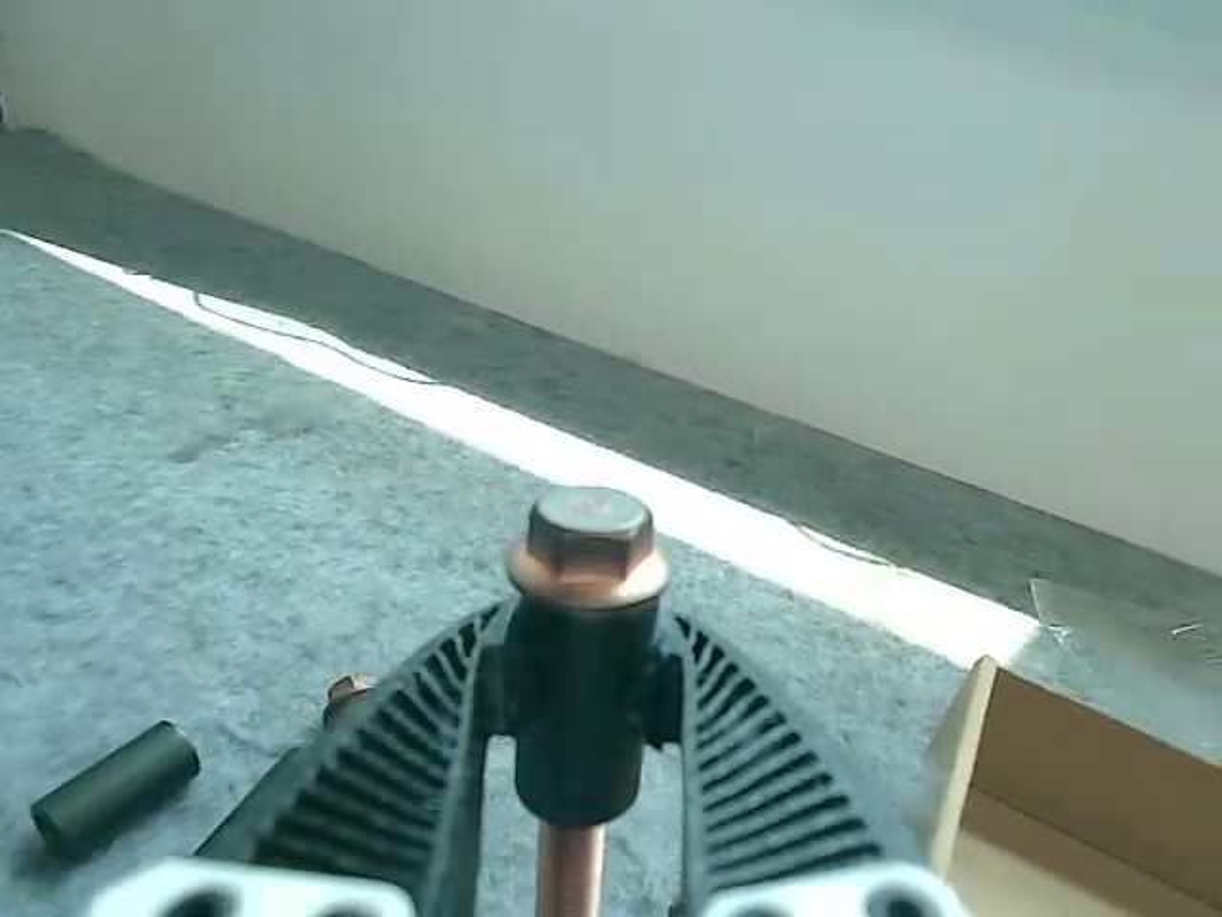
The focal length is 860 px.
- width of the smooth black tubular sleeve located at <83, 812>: 0.016 m
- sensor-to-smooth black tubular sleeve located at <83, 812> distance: 0.208 m
